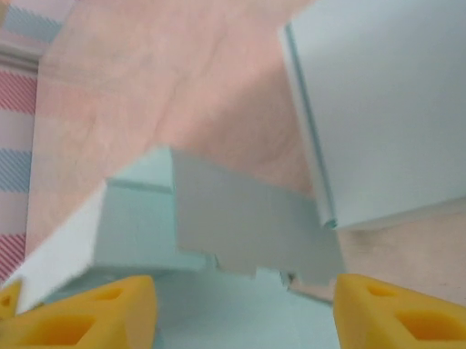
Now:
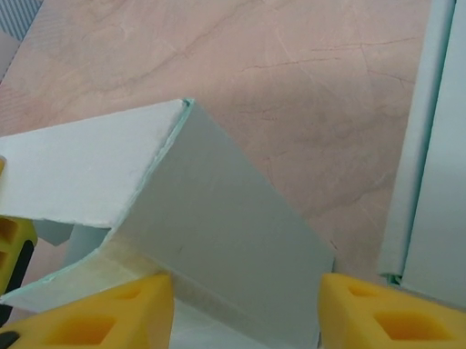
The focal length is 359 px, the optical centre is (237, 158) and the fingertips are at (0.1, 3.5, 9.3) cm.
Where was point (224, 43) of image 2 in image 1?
[178, 117]
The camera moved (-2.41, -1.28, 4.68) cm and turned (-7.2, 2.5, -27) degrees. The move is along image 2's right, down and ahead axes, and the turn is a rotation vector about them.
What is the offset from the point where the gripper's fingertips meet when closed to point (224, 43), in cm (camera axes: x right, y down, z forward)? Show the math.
In image 1: (178, 117)
Lens distortion: small
Corrected for the turn = (178, 117) rotated by (7.2, -2.5, 27) degrees = (197, 45)
Parallax in x = 197 − 224 = -27 px
Pixels from centre = 197 − 237 = -40 px
Depth = (focal length × move right − pixels from centre × move ahead) / parallax = (359 × (-2.41) − (-40) × 4.68) / (-27) = (-865.19 − (-187.2)) / (-27) = -677.99 / (-27) = 25.1 cm
Right of the camera = (x − centre x) × depth / focal length = (224 − 237) × 25.1 / 359 = -0.9 cm
Down from the camera = (y − centre y) × depth / focal length = (43 − 158) × 25.1 / 359 = -8.0 cm
From the fingertips = (right, down, depth) − fingertips = (-0.9, -8.0, 25.1) − (0.1, 3.5, 9.3) = (-1.0, -11.5, 15.8) cm
If I closed now, would that point be between the fingertips? no
